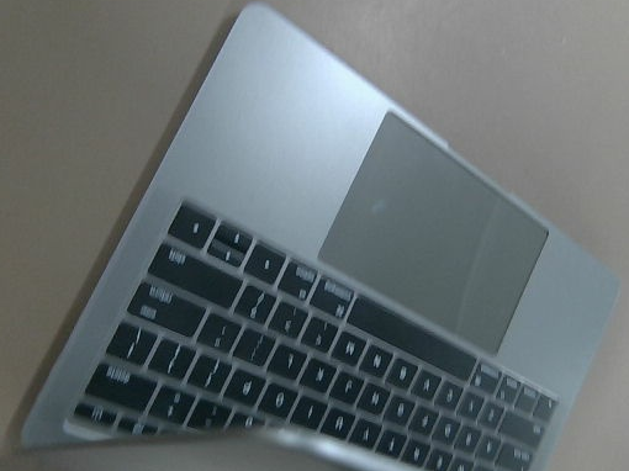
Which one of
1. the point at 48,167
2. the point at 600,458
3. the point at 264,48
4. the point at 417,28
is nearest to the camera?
the point at 48,167

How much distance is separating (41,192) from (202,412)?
11.8 cm

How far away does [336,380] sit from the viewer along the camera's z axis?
0.968 feet

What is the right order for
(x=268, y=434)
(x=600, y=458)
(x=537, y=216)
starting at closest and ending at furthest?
1. (x=268, y=434)
2. (x=537, y=216)
3. (x=600, y=458)

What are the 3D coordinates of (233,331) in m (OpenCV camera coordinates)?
(-0.038, 0.045, 0.269)

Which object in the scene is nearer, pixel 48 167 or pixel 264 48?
pixel 48 167

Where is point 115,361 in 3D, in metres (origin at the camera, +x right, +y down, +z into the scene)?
(-0.085, 0.054, 0.249)

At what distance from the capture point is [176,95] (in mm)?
256

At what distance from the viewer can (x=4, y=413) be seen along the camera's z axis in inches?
9.36

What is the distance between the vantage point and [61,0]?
234 millimetres

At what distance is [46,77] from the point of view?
23.4 cm

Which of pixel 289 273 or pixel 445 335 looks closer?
pixel 289 273

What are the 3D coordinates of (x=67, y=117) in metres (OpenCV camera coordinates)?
(-0.099, -0.047, 0.239)

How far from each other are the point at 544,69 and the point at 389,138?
0.124 meters

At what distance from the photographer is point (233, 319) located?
0.269m

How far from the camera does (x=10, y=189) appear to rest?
9.15 inches

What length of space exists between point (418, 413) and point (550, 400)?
107 millimetres

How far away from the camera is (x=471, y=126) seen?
326mm

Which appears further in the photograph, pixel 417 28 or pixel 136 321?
pixel 417 28

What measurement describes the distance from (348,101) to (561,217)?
0.172 meters

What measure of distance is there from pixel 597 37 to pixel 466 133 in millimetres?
123

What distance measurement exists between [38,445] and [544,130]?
1.043ft

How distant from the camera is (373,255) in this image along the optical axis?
11.74 inches
